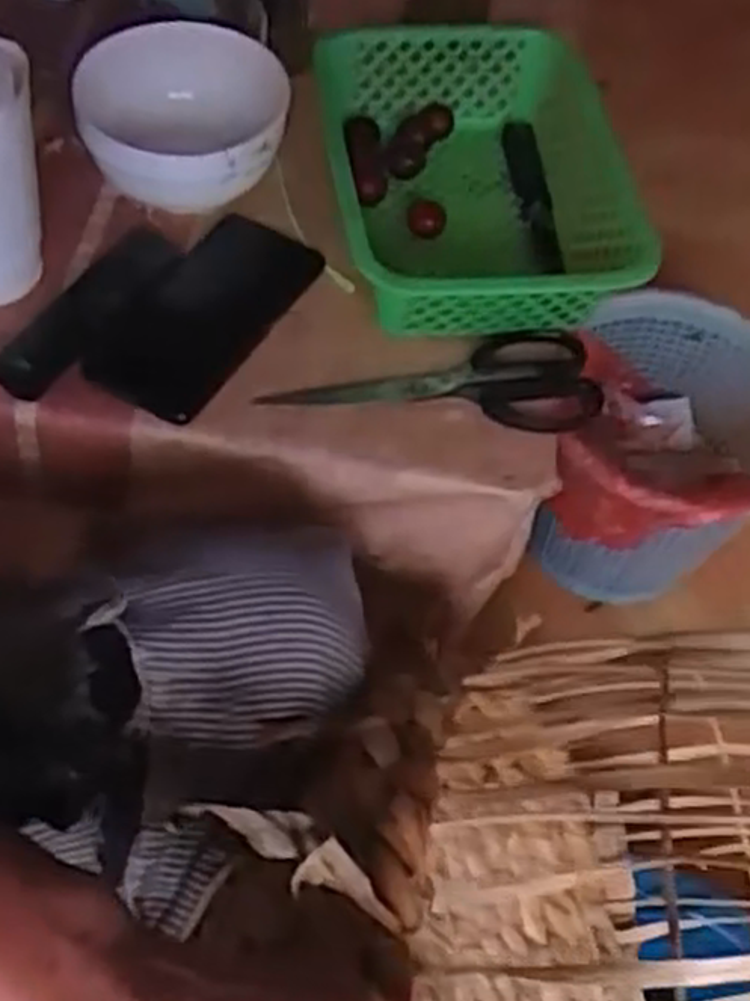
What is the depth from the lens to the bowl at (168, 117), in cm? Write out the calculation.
Edge pixels: (71, 100), (290, 100)
Actual size across the line of sight ≈ 14.4 cm
Size in pixels = 290 − 71 = 219 px
Focal length ≈ 1110 px
Depth = focal length × actual size ÷ size in pixels = 1110 × 14.4 ÷ 219 = 73.0 cm
